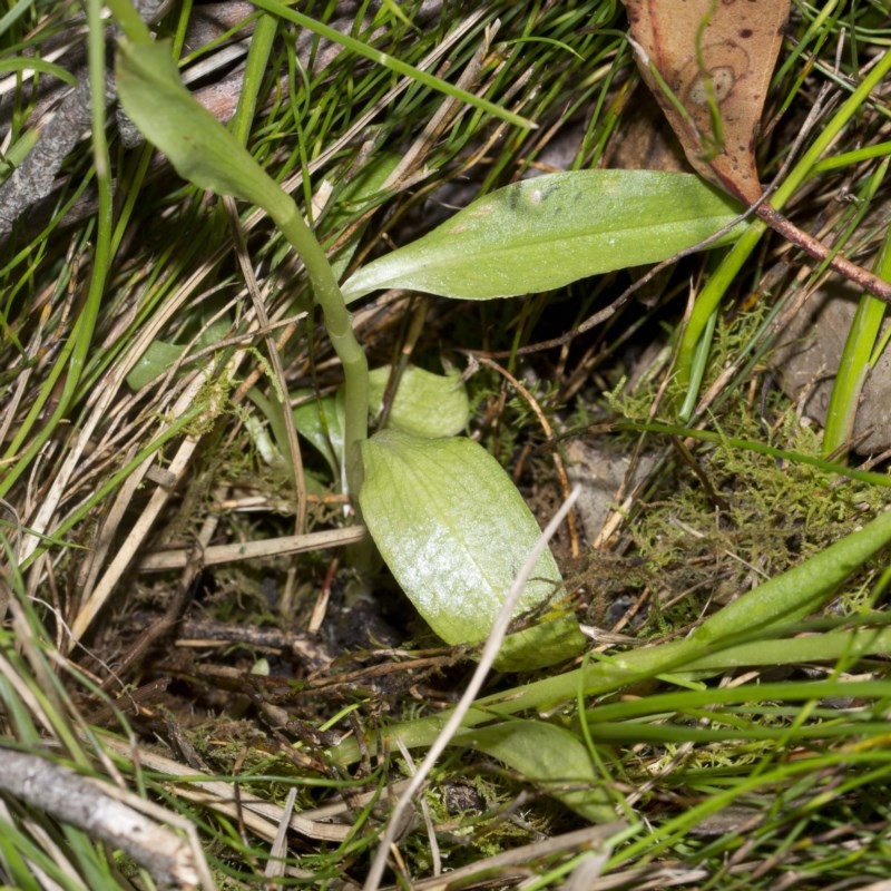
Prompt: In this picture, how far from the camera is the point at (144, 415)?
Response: about 13.7 cm

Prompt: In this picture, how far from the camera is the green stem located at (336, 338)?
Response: about 12.9 cm

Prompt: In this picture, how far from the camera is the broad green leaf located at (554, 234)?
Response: about 13.2 cm

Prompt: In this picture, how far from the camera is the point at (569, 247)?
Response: about 13.1 cm

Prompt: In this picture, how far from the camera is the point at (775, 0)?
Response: about 12.8 cm

